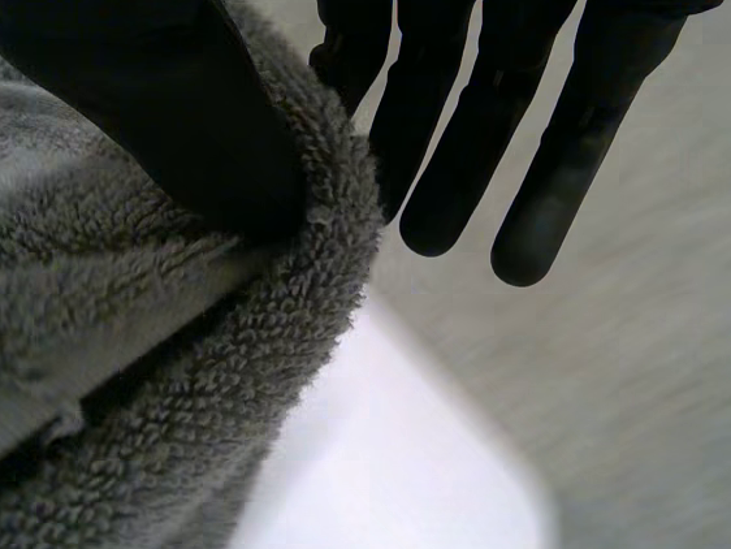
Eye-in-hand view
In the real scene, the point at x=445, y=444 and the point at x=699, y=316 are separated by 30.2 centimetres, point to point.
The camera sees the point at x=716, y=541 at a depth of 59.0 centimetres.
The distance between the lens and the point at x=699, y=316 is 54.2 centimetres.
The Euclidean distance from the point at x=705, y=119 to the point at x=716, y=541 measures 47.6 centimetres.
